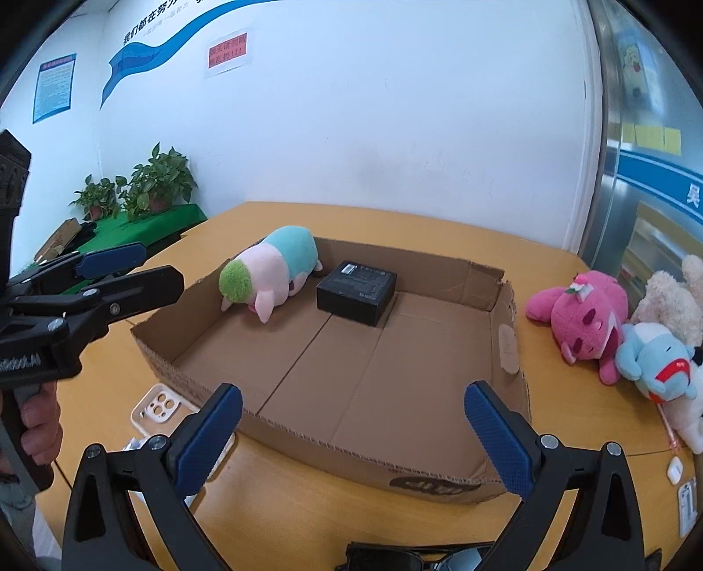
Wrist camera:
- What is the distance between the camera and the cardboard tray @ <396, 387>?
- Approx. 31.1 centimetres.
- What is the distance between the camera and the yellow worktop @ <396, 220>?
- Approx. 83.1 centimetres.
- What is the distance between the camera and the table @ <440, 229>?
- Approx. 77.7 centimetres.
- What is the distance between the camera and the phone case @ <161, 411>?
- Approx. 26.6 centimetres.
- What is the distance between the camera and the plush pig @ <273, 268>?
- Approx. 38.3 centimetres.
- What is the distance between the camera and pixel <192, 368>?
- Approx. 32.1 centimetres.
